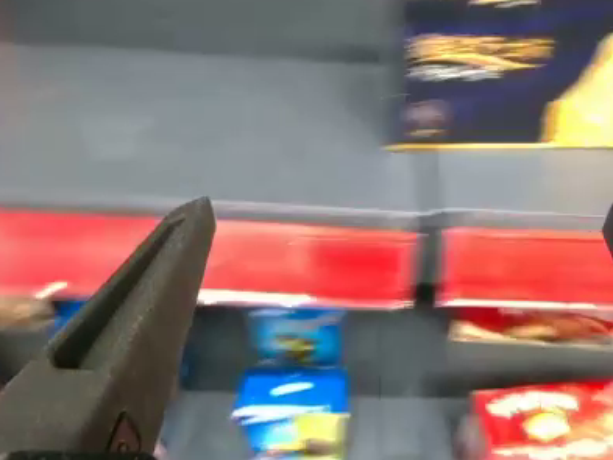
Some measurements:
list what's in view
Grey store-style shelves with red edge strips, a dark blue and yellow package, blue packets, red packages and dark gripper fingers.

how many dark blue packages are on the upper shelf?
There is one on the upper shelf.

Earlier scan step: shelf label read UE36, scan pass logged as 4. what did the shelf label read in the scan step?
The shelf label read UE36.

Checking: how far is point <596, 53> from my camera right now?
22.2 cm.

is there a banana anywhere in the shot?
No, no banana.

